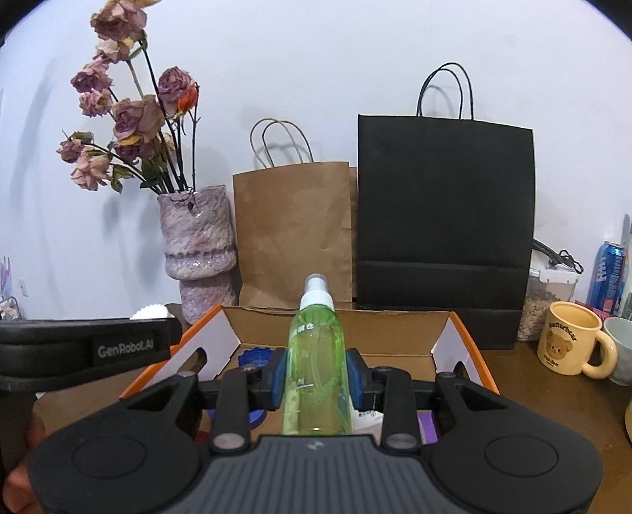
What is the distance between the camera and the green spray bottle at (316, 356)?
Options: 7.8 centimeters | 4.7 centimeters | 2.8 centimeters | 12.9 centimeters
12.9 centimeters

What is the distance between the camera and the spot at pixel (171, 371)?
Options: 14.3 centimeters | 28.4 centimeters
28.4 centimeters

What is the distance between the camera and the spot at pixel (92, 389)?
Options: 47.1 centimeters | 31.3 centimeters | 70.8 centimeters
31.3 centimeters

What is the distance between the camera and the spot at pixel (188, 65)?
Options: 44.3 centimeters | 65.5 centimeters
44.3 centimeters

What is the distance between the camera and the spot at pixel (523, 396)?
Options: 15.1 centimeters | 8.1 centimeters | 28.1 centimeters
28.1 centimeters

What is the distance between the camera and the spot at pixel (162, 326)?
Options: 5.6 centimeters | 2.7 centimeters | 11.9 centimeters | 1.3 centimeters
11.9 centimeters

